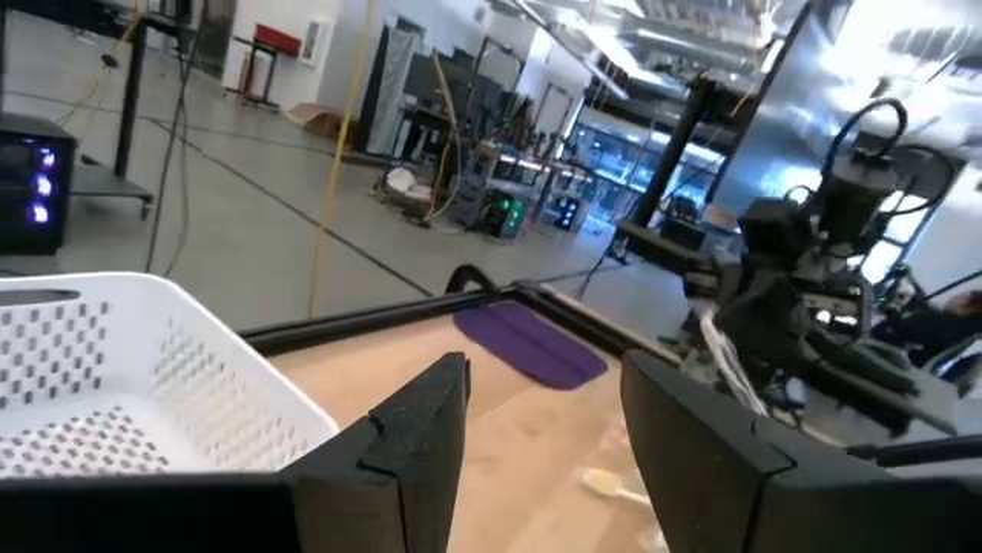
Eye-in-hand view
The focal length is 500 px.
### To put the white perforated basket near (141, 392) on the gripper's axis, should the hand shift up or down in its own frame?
Move the gripper down.

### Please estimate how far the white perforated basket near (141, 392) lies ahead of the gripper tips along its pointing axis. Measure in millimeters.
180 millimeters more.

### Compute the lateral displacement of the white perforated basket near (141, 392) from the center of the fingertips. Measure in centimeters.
My estimate is 24.1 centimeters to the left.

